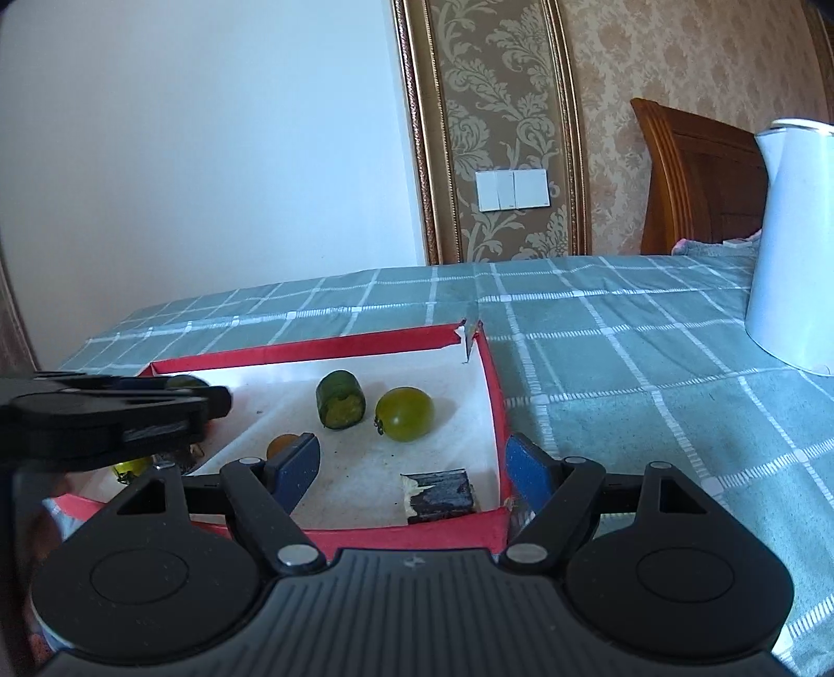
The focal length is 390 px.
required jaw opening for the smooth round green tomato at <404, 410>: 4 centimeters
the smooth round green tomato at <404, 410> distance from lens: 23 centimeters
